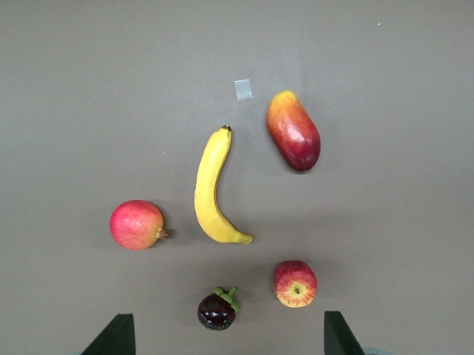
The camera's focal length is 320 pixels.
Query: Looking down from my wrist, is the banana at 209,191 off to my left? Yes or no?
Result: yes
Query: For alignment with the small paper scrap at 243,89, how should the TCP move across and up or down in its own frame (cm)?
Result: 0.3 cm to the left, then 20.1 cm up
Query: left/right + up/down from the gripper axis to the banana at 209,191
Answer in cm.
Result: 5.4 cm to the left, then 4.4 cm up
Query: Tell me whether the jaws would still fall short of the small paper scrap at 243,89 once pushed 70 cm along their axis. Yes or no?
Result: no
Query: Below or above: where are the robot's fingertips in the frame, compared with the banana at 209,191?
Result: below
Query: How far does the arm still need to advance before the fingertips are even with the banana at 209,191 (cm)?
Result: 33.2 cm
